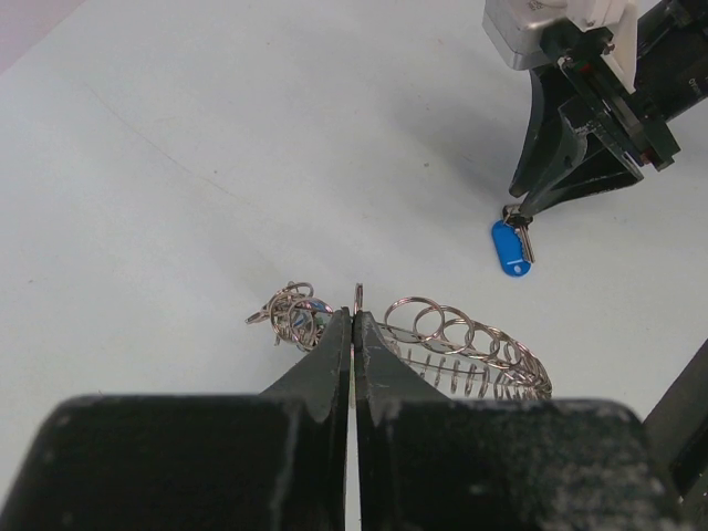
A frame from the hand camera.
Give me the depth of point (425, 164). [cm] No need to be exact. Around 39 cm
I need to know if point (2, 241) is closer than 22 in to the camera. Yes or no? Yes
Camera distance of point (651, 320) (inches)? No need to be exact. Around 12 in
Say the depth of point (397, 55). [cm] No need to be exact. Around 43 cm
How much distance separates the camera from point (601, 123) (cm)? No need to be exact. Around 23 cm
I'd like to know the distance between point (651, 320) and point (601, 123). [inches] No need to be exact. Around 7 in
